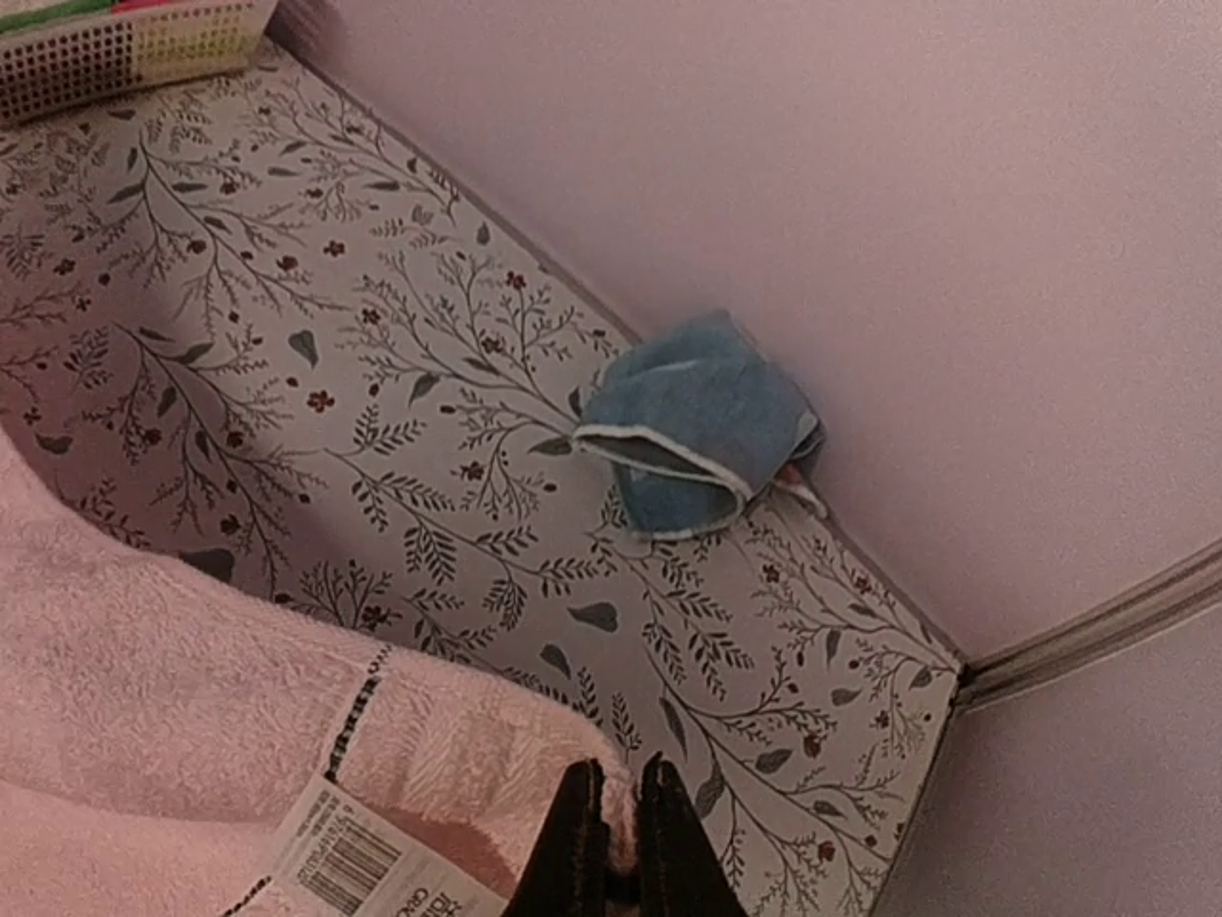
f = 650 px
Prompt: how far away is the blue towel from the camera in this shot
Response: Around 41.4 cm.

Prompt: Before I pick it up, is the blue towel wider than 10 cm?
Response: Yes.

